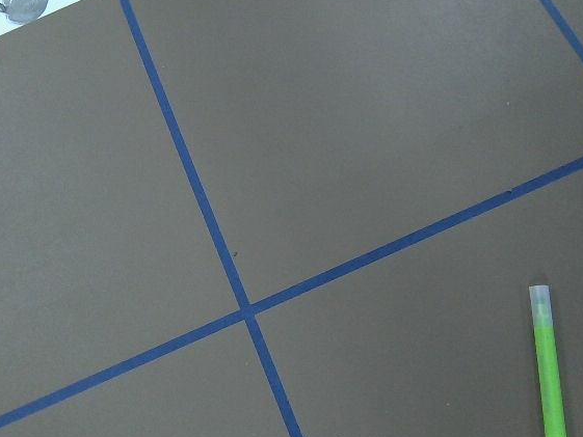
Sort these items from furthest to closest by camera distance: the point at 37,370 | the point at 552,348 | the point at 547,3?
the point at 547,3 → the point at 37,370 → the point at 552,348

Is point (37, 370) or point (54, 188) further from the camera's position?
point (54, 188)

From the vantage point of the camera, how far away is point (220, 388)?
1.414ft

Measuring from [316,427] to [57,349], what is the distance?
252 mm

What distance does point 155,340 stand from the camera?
44.8 cm

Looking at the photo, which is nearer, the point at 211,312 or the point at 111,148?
the point at 211,312

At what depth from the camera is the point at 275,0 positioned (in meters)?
0.529

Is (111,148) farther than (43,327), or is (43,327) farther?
(111,148)

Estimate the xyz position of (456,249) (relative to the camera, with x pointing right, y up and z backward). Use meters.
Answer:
(0.152, -0.029, -0.442)

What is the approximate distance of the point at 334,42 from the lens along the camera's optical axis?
509 millimetres

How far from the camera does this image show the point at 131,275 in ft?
1.528

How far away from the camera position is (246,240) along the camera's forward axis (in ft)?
1.522

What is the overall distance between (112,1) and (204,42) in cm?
12.4

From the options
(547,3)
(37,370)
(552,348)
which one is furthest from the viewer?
(547,3)

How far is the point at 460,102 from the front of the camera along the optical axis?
479 millimetres

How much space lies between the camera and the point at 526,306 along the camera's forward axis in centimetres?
42.3

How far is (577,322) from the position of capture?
0.416m

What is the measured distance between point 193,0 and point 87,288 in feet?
1.082

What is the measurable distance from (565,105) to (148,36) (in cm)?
43.7

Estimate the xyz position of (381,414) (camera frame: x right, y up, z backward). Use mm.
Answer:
(78, -169, -412)

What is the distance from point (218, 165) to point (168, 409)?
0.235 metres

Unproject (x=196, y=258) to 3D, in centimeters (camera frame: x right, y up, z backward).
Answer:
(-9.1, -3.9, -46.4)

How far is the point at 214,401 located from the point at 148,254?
15.2 cm
